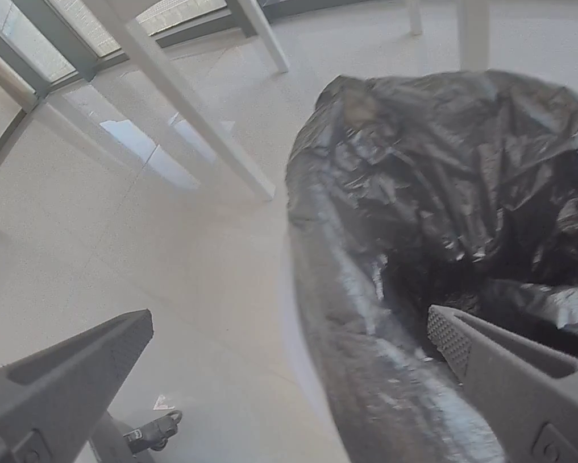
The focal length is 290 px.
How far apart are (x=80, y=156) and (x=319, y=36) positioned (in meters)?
0.987

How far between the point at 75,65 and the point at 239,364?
6.582 feet

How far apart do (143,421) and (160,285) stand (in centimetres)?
23.7

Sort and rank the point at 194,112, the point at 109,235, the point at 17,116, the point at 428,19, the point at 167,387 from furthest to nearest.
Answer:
the point at 17,116
the point at 109,235
the point at 428,19
the point at 167,387
the point at 194,112

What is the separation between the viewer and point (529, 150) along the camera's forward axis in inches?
5.90

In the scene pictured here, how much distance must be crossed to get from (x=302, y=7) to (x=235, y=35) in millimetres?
282

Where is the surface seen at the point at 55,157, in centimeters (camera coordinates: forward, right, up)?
(111.9, -109.1, 29.3)

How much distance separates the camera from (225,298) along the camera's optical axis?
1.515ft

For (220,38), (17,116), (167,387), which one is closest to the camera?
(167,387)

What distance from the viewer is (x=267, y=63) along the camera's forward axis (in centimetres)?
71.1

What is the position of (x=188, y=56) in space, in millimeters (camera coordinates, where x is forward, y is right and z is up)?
(976, -397, 669)

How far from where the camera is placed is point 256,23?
1.770 ft

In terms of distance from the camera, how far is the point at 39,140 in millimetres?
1445

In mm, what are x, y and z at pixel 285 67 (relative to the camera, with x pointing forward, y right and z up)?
(645, -8, 397)

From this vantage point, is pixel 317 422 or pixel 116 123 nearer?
pixel 317 422

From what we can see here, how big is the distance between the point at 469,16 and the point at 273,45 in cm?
50.7

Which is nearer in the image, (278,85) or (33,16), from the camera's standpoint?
(278,85)

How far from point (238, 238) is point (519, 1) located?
803 mm

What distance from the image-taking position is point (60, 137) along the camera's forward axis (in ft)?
4.030

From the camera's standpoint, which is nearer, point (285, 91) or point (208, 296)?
point (208, 296)

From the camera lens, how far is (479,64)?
23.7 centimetres

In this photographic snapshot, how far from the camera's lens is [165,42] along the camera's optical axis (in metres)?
1.093

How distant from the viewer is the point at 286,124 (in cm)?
57.4
